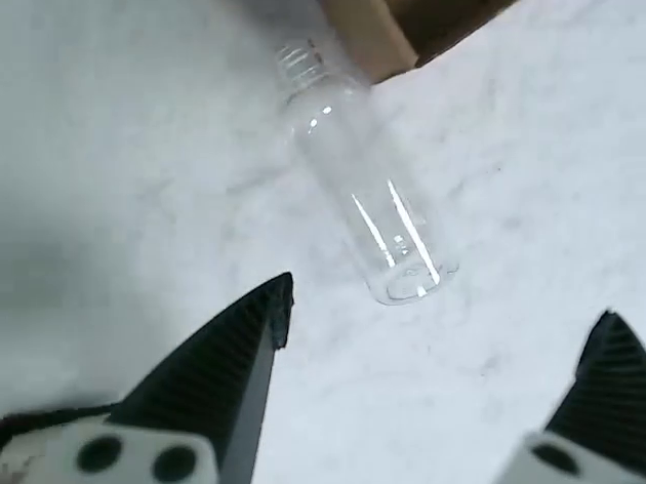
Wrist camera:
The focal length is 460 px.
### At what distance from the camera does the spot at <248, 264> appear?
Approx. 0.236 metres.

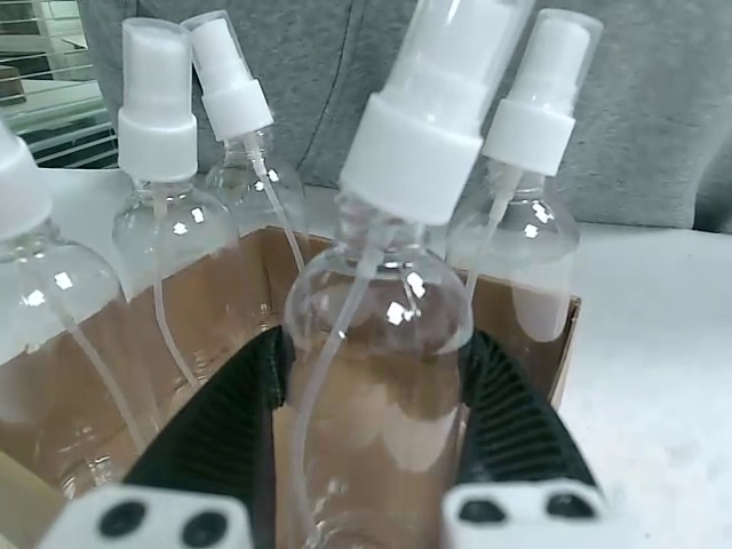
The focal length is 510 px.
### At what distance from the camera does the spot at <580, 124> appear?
Approx. 0.262 metres.

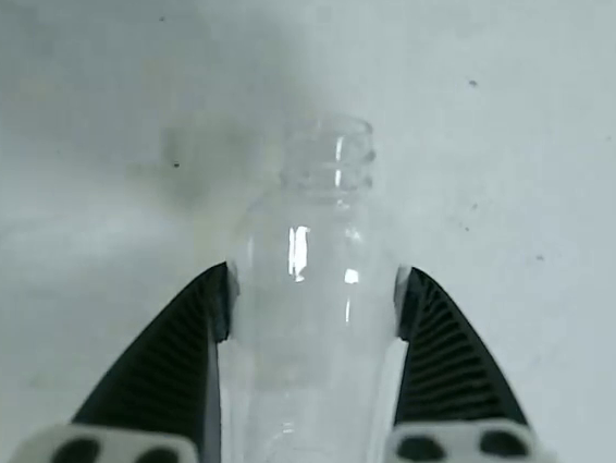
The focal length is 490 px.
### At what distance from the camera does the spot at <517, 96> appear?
Approx. 0.143 metres.

